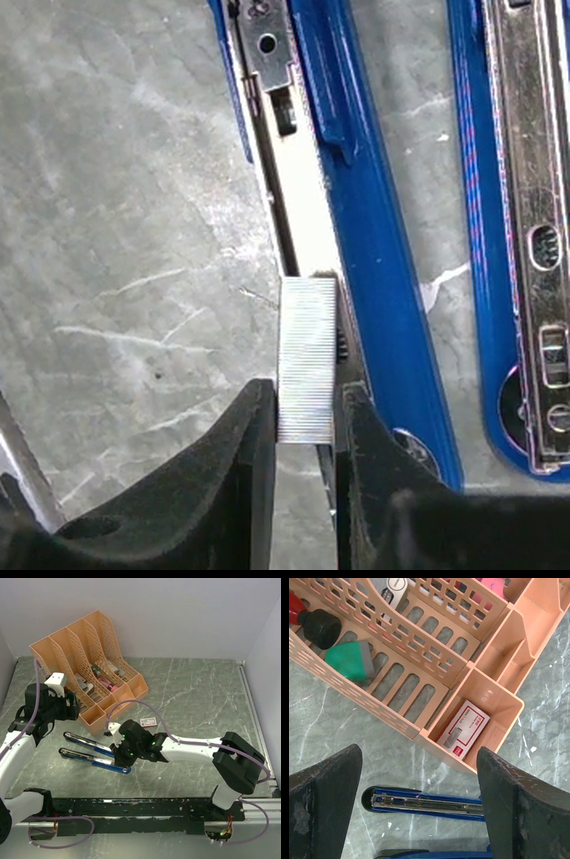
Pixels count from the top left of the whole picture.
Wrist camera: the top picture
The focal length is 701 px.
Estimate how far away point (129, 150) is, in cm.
20.1
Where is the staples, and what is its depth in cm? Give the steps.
Pixel: (310, 361)
Edge pixels: (307, 277), (307, 443)
Span in pixels = 443 - 277 = 166 px
True span ≈ 3.4 cm
Depth = focal length * true span / span in pixels = 701 * 3.4 / 166 = 14.4 cm
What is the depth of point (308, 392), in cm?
14.0
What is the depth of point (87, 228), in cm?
20.9
